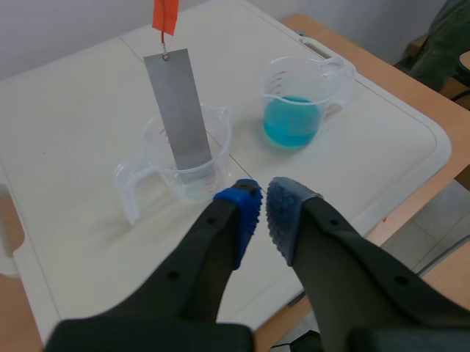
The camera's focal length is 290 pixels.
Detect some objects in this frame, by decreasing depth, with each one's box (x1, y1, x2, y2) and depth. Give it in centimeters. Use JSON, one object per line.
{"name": "white cutting board", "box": [0, 1, 450, 339], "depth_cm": 43.3}
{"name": "clear plastic measuring cup", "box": [261, 56, 355, 147], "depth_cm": 41.1}
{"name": "blue liquid", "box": [264, 96, 322, 147], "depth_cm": 36.1}
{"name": "clear plastic measuring cup", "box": [114, 104, 231, 224], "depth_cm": 31.3}

